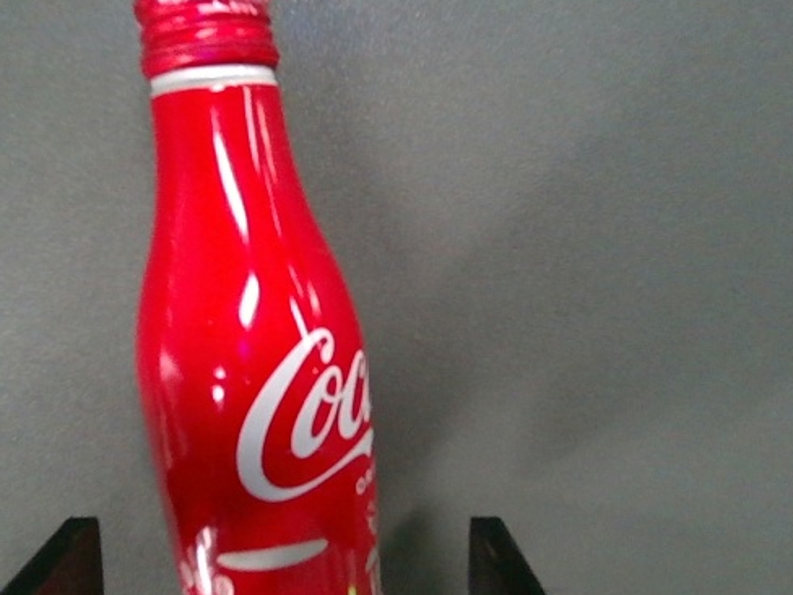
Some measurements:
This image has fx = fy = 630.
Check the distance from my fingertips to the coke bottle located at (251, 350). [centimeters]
6.3 cm

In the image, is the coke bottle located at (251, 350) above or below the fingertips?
above

